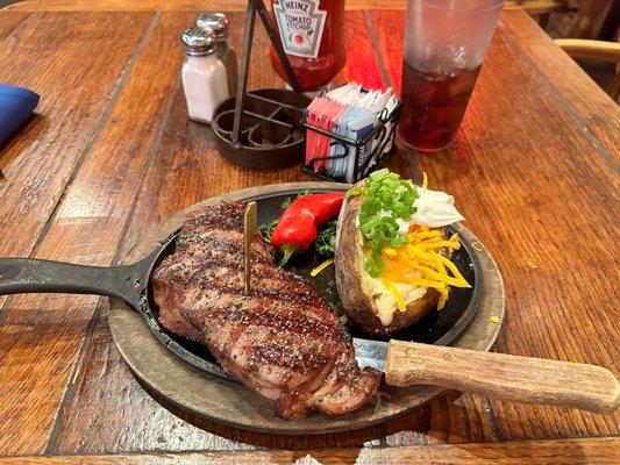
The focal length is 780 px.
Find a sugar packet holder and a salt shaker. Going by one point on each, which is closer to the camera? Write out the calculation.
Sugar packet holder: pixel (350, 145), depth ≈ 68.8 cm
Salt shaker: pixel (202, 73), depth ≈ 78.7 cm
Depths: 68.8 < 78.7
Answer: sugar packet holder
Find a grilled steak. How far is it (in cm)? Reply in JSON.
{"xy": [258, 320], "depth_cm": 52.1}
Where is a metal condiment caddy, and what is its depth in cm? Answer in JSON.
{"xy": [372, 137], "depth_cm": 70.0}
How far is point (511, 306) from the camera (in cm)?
60.7
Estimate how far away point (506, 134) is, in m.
0.805
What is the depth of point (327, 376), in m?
0.507
